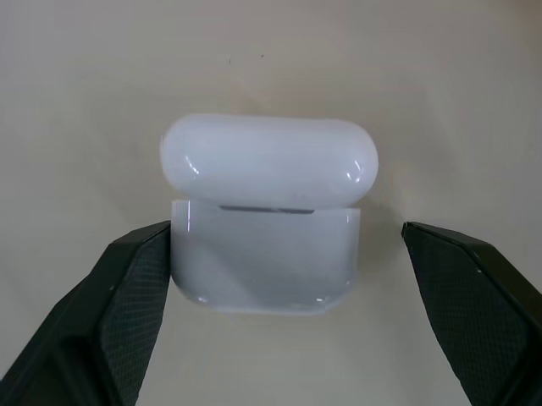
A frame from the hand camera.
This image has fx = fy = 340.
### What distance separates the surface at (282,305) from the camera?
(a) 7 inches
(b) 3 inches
(b) 3 inches

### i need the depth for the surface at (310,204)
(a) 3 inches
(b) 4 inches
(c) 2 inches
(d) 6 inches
(a) 3 inches

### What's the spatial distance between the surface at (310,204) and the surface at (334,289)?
1 inch

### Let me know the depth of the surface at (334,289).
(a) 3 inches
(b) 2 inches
(a) 3 inches

